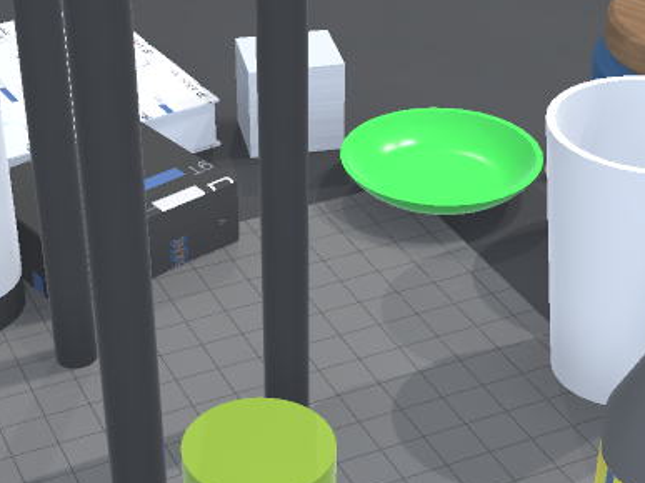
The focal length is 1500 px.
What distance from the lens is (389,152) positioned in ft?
2.308

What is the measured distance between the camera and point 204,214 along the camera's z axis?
62.8cm

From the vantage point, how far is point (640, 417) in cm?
40.2

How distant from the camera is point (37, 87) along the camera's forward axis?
1.664ft

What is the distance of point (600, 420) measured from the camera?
1.790ft

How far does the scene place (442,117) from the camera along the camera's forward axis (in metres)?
0.715
